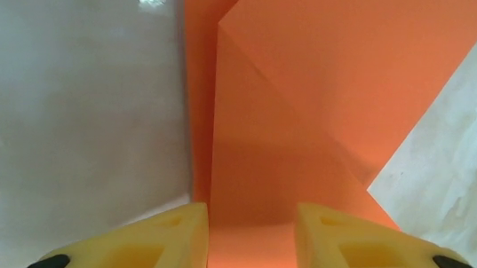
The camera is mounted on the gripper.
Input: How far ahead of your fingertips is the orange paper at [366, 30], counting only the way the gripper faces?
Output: 3.5 centimetres
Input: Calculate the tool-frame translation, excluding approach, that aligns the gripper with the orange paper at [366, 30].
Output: 3.5 centimetres right, 4.2 centimetres up
